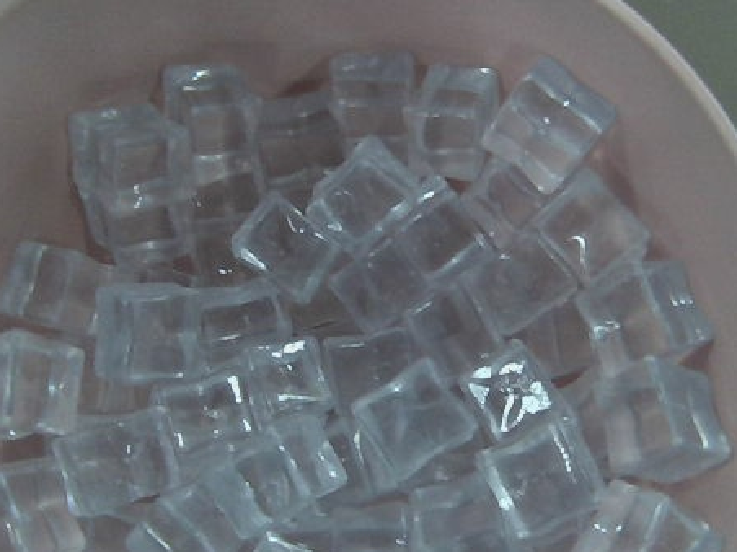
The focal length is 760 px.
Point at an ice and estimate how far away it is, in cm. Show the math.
Position in the image: (13, 380)
Edge pixels: (4, 439), (20, 330)
Apparent span = sqrt((20 - 4)^2 + (439 - 330)^2) = 110 px
Actual span ≈ 2.6 cm
Distance from the camera = focal length * actual span / apparent span = 760 * 2.6 / 110 = 18.0 cm
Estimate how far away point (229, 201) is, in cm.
20.4
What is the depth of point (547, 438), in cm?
19.1
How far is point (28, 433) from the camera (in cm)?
17.8
